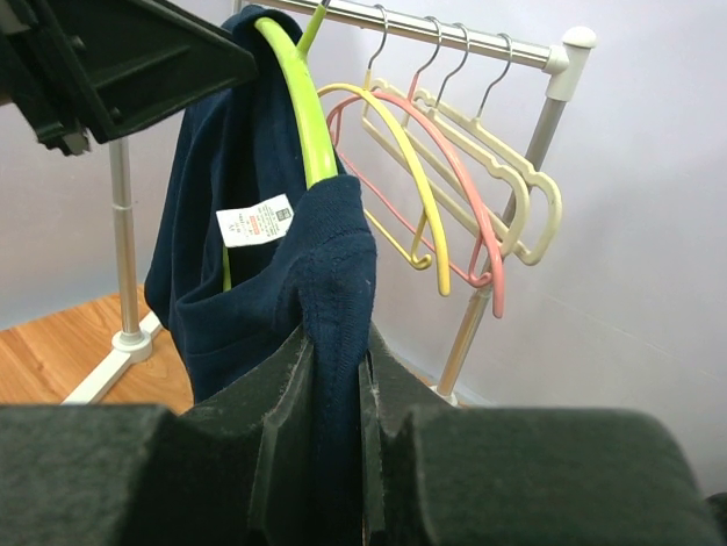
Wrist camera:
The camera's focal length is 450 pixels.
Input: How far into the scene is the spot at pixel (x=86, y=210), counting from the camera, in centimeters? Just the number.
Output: 77.9
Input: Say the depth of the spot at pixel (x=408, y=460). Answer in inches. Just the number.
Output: 1.4
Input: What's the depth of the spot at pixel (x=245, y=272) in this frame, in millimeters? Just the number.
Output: 212
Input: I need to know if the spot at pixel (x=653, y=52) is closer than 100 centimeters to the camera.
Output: yes
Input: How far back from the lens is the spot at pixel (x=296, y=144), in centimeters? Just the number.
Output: 20.8
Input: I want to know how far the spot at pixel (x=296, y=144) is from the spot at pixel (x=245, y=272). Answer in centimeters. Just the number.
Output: 6.4
